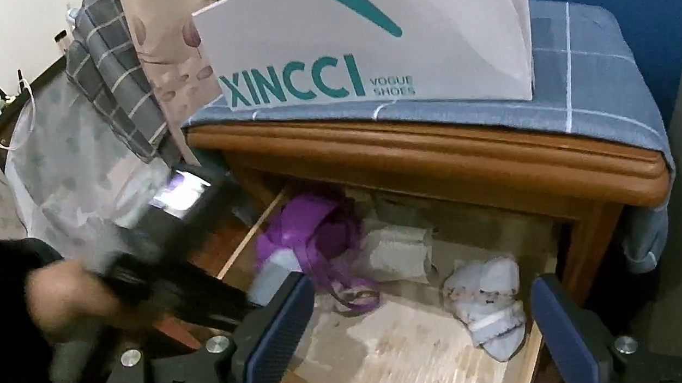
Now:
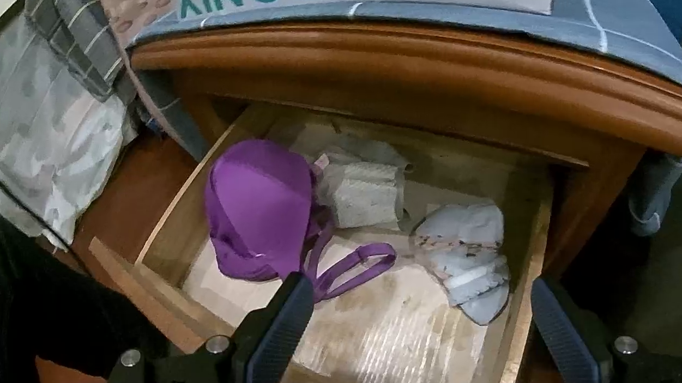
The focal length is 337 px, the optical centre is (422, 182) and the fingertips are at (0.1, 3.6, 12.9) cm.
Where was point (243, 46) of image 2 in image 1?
[289, 138]
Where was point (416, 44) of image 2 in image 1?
[423, 140]
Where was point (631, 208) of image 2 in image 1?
[625, 251]
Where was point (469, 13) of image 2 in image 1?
[464, 110]
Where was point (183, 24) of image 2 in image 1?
[236, 114]
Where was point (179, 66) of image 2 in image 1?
[234, 148]
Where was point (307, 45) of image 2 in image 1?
[341, 140]
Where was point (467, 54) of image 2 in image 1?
[461, 146]
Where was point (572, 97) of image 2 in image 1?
[547, 172]
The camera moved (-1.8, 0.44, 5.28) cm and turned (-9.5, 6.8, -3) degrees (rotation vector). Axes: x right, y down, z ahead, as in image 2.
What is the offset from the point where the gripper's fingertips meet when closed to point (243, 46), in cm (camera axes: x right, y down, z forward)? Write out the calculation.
Match in image 1: (289, 138)
Lens distortion: too large to triangulate
Depth ≈ 18.2 cm
Right of the camera ≈ -11.5 cm
Down from the camera ≈ -8.8 cm
From the fingertips = (right, down, depth) - fingertips = (-11.5, -8.8, 18.2) - (0.1, 3.6, 12.9) = (-11.6, -12.4, 5.3) cm
Is that point where the fingertips would close? no
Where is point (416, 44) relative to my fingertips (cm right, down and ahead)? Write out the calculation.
Match in image 1: (423, 140)
Lens distortion: too large to triangulate
Depth ≈ 15.2 cm
Right of the camera ≈ -0.3 cm
Down from the camera ≈ -6.6 cm
From the fingertips = (right, down, depth) - fingertips = (-0.3, -6.6, 15.2) - (0.1, 3.6, 12.9) = (-0.4, -10.2, 2.3) cm
Is that point where the fingertips would close? no
